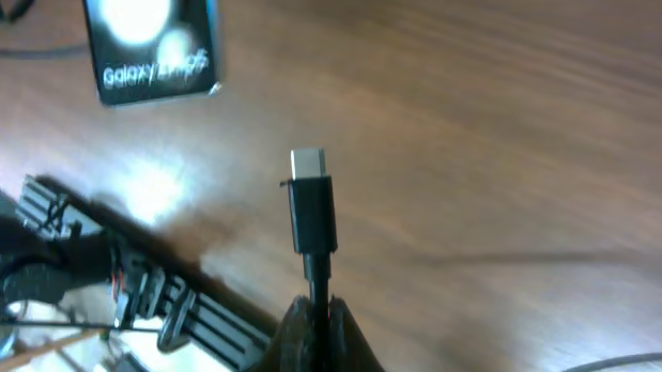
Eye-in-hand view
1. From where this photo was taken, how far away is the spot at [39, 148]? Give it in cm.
51.9 cm
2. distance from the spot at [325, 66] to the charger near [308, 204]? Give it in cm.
29.8 cm
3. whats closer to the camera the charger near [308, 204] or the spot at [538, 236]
the charger near [308, 204]
